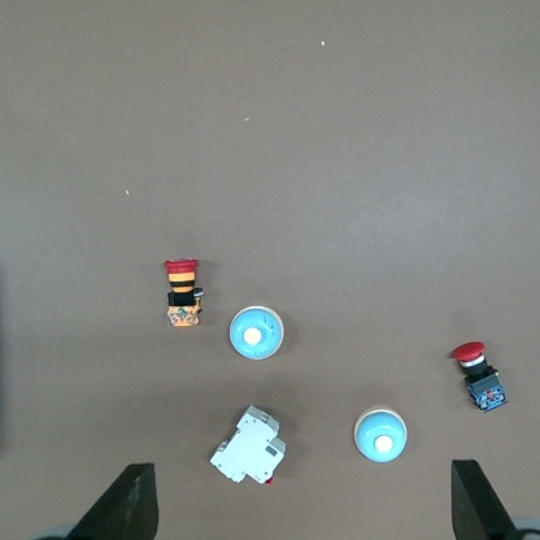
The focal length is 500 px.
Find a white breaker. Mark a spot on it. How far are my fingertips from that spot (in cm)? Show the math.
Where the fingertips would meet: at (303, 470), depth ≈ 16.4 cm
White breaker: at (251, 453), depth ≈ 58.2 cm
Ahead = object depth − fingertip depth = 58.2 − 16.4 = 41.8 cm
Right of the fingertips ≈ -8.8 cm
Down from the fingertips ≈ 13.3 cm
Distance = √(ahead² + right² + down²) = √(41.8² + (-8.8)² + 13.3²) = 44.7 cm
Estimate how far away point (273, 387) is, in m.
0.616
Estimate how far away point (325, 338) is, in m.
0.615
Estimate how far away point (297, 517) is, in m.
0.626
